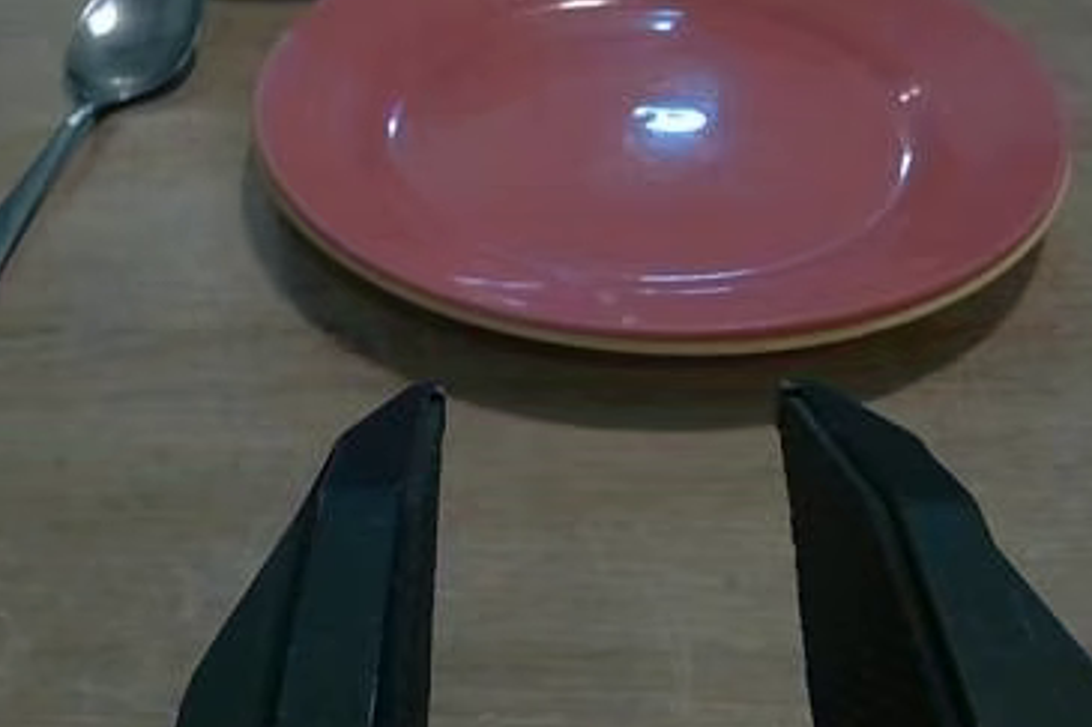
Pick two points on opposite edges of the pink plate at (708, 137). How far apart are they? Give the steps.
Actual span ≈ 19.7 cm
Endpoints: (254, 119), (1068, 152)
Span in the image = √((1068 - 254)² + (152 - 119)²) = 815 px
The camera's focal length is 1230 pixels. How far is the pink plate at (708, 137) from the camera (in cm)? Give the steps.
Distance from the camera = focal length × actual span / span in the image = 1230 × 19.7 / 815 = 29.7 cm
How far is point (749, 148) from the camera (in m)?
0.315
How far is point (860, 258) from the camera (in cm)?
26.8
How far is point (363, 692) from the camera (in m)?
0.069
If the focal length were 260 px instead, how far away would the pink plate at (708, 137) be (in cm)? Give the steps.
Distance from the camera = focal length × actual span / span in the image = 260 × 19.7 / 815 = 6.3 cm
